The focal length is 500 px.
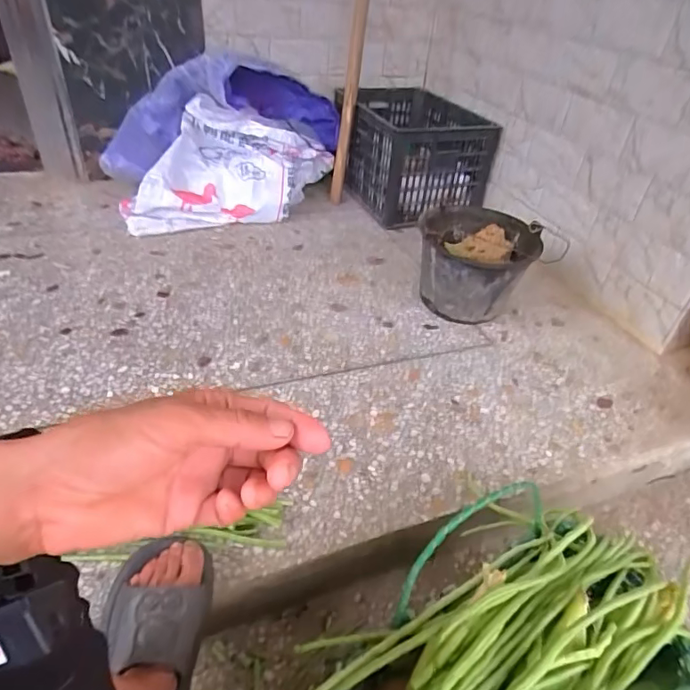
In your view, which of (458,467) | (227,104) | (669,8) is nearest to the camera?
(458,467)

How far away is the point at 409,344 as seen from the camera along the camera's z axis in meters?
1.056

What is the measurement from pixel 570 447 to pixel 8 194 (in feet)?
4.884

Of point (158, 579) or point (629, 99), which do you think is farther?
point (629, 99)

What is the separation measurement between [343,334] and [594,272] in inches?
24.39

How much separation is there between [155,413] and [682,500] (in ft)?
3.415

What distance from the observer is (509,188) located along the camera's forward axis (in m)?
1.433

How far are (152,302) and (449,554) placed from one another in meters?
0.779

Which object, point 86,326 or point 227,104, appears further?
point 227,104

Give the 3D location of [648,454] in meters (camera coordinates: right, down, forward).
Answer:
(0.532, 0.192, 0.877)

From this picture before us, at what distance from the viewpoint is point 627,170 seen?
1073 mm

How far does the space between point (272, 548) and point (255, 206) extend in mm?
968

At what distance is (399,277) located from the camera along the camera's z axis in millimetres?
1221

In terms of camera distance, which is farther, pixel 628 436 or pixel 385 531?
pixel 628 436

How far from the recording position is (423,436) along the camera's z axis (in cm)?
86.1

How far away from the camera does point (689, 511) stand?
92.0cm

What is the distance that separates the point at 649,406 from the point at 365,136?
1.003 metres

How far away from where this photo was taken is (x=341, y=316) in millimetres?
1098

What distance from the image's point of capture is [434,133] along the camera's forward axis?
4.358ft

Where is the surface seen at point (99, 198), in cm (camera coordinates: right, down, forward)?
(-69.6, -41.6, 141.6)

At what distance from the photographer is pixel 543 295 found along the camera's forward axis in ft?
3.982

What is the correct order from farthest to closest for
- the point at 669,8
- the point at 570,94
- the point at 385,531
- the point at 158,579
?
the point at 570,94 → the point at 669,8 → the point at 385,531 → the point at 158,579

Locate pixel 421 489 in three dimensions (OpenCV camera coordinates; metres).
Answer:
(0.119, 0.223, 0.775)
